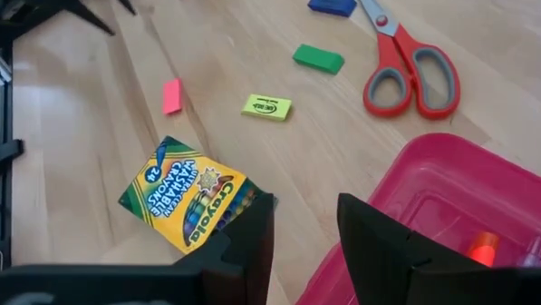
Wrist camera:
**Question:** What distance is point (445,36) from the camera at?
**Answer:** 10.2 in

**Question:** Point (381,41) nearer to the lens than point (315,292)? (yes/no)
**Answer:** no

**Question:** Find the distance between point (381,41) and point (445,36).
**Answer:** 2.2 in

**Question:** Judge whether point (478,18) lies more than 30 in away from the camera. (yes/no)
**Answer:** no

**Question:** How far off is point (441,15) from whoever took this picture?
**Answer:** 10.6 in

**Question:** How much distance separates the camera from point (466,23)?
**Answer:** 10.1 in

